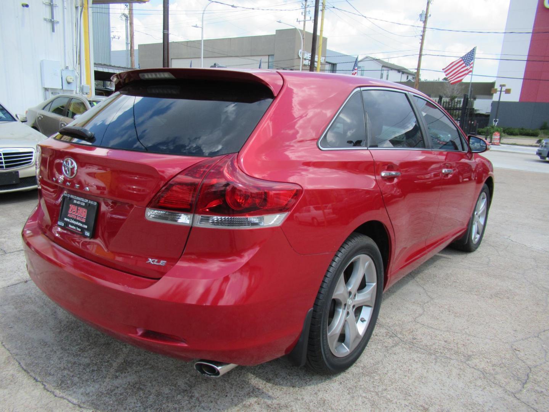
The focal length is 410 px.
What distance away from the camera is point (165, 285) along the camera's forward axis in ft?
5.67

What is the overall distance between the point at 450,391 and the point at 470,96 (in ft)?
75.3

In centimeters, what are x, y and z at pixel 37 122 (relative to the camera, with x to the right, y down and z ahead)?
(-547, -193, 955)

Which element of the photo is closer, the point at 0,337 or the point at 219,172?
the point at 219,172

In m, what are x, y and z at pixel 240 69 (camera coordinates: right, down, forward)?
(-0.17, -0.69, 2.09)

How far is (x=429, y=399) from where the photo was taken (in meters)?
2.22

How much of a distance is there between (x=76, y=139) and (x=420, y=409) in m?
2.33

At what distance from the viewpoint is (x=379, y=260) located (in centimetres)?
251

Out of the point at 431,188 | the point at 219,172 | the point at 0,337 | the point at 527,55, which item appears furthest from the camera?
the point at 527,55

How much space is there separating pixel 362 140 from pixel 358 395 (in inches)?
56.3

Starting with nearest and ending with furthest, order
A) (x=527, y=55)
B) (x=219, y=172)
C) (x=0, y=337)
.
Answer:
(x=219, y=172) < (x=0, y=337) < (x=527, y=55)

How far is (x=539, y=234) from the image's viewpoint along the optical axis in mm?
5590

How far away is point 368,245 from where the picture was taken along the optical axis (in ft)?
7.66

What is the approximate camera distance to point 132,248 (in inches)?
73.2

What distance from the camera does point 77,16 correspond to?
13.6m

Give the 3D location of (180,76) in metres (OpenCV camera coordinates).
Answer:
(-0.50, -0.69, 2.19)

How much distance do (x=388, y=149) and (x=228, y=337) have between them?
1.57m

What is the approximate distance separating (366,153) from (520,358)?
5.52 ft

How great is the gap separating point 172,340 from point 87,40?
1541 cm

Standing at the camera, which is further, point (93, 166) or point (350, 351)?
point (350, 351)

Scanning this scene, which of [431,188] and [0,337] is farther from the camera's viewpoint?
[431,188]

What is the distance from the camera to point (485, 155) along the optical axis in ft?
61.2

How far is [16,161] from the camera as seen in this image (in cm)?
570
